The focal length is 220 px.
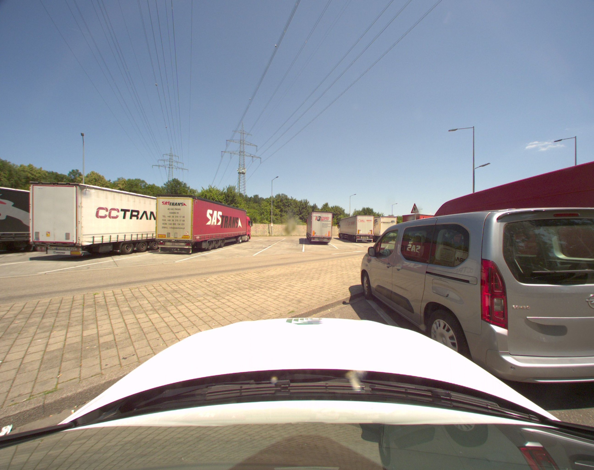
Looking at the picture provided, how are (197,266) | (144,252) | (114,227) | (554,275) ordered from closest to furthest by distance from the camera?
(554,275) < (197,266) < (114,227) < (144,252)

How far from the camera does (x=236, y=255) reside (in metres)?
15.8

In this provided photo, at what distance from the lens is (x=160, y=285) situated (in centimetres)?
595

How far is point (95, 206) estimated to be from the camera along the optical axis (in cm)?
1225

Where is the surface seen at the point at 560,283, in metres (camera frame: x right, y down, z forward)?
(2.29, 0.44, 1.97)

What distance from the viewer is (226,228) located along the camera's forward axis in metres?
21.5

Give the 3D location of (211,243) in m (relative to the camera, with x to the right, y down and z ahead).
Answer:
(-7.40, 0.77, 18.26)

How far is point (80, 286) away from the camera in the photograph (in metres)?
6.29

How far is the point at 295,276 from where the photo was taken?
285 inches

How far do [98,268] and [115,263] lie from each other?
45.8 inches

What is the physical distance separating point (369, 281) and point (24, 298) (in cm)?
802

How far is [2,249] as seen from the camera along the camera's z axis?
13806 mm

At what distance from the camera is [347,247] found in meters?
24.1

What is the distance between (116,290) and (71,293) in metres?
1.44

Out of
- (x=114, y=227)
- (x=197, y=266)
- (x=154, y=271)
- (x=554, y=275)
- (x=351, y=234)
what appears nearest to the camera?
(x=554, y=275)

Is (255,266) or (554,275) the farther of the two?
(255,266)

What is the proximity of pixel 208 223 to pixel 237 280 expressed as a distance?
12434mm

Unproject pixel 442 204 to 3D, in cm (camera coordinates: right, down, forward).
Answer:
(434, -89, 683)

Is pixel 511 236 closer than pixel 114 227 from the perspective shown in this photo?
Yes

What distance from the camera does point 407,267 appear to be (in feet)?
10.7

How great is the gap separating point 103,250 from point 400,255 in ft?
52.5

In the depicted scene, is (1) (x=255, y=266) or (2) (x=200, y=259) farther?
(2) (x=200, y=259)

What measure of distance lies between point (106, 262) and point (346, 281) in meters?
12.8
